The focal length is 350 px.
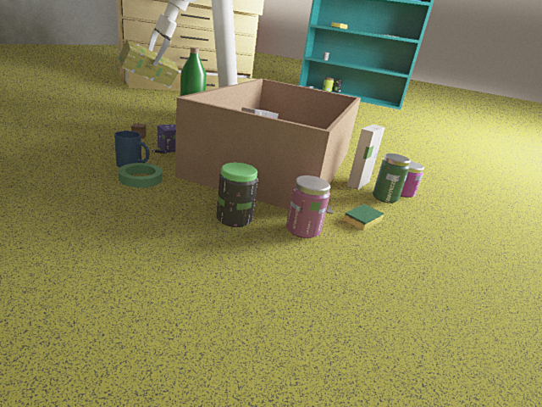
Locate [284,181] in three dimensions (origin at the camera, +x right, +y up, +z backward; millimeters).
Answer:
(35, 54, -887)

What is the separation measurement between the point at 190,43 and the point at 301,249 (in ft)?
5.786

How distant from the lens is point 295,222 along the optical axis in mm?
786

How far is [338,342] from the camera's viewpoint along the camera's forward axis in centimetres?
54.4

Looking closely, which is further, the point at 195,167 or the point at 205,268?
the point at 195,167

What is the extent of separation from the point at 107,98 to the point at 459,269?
1616mm

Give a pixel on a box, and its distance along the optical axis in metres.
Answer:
(365, 156), 1.051 metres

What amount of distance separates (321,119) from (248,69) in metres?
1.106

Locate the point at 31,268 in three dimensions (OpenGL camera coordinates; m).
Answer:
(-0.401, -0.109, -0.594)

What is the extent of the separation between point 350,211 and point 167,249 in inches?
18.10

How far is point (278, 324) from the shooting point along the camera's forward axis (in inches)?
22.00

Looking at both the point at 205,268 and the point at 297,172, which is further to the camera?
the point at 297,172

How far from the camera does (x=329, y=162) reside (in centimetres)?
93.7

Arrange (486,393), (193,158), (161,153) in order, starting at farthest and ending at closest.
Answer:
(161,153), (193,158), (486,393)

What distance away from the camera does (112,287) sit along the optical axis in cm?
58.1

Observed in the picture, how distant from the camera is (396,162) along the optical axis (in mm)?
982

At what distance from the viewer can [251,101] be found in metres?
1.349

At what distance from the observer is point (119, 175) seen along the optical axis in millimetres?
912

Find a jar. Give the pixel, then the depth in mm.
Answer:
(236, 194), 756 mm

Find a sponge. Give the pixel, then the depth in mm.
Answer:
(363,217), 880 mm
